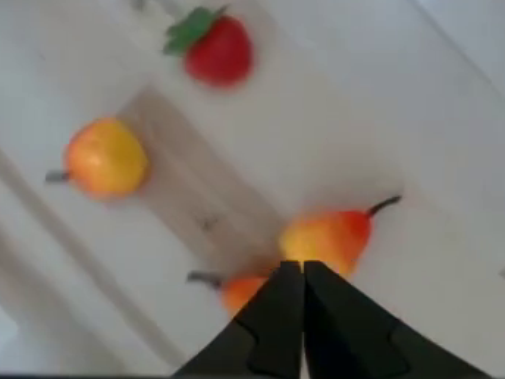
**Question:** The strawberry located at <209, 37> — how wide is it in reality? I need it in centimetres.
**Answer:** 3.1

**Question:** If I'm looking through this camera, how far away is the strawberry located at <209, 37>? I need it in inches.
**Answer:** 6.8

